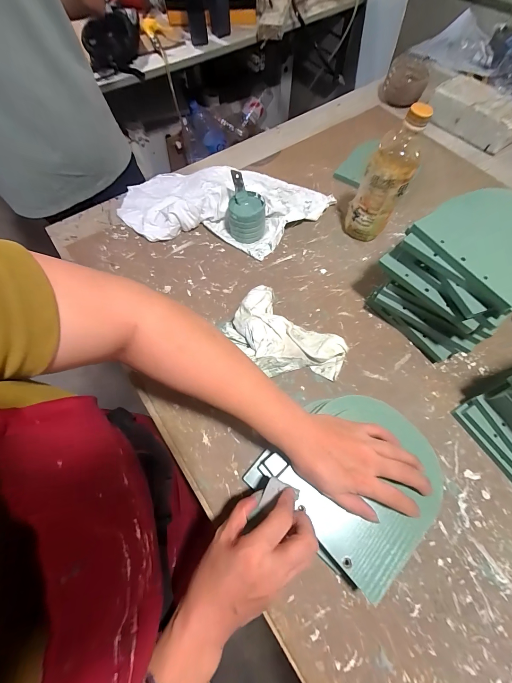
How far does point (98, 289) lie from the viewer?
21.3 centimetres

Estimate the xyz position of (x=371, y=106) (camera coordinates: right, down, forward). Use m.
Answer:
(0.311, -0.635, 0.758)

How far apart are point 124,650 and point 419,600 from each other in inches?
12.81

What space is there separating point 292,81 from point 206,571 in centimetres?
213.6

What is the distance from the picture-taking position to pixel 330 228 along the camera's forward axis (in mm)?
562

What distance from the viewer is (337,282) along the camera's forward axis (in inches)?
19.81

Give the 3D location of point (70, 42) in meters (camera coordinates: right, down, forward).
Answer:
(-0.407, -0.656, 0.616)

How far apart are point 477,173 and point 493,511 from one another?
2.122ft

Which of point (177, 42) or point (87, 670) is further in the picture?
point (177, 42)

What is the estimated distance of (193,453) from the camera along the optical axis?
1.249ft

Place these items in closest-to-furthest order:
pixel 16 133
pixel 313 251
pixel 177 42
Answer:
pixel 313 251, pixel 16 133, pixel 177 42

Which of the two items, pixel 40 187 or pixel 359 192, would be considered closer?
pixel 359 192

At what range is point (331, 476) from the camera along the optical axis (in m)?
0.296

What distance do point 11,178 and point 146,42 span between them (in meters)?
0.763

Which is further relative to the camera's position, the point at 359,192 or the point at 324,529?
the point at 359,192

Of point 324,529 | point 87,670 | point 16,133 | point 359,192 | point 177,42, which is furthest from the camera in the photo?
point 177,42

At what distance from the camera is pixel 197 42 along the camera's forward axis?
100.3cm

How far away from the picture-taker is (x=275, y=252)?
533 millimetres

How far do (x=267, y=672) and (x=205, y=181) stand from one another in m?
1.440

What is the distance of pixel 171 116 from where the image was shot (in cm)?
138.2

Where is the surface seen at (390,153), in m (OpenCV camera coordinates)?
(0.198, -0.277, 0.413)

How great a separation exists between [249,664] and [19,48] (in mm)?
1724

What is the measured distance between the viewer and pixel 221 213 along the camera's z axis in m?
0.538
